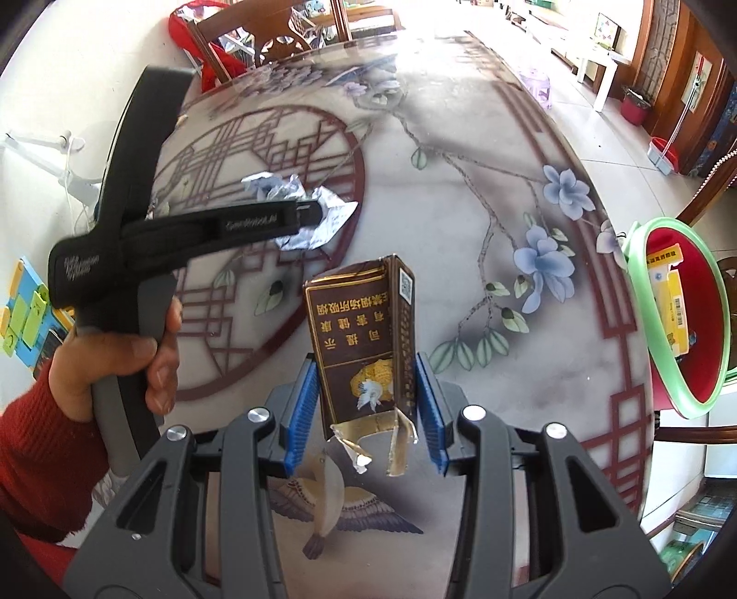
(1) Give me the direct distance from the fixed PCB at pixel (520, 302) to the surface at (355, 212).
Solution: Not visible.
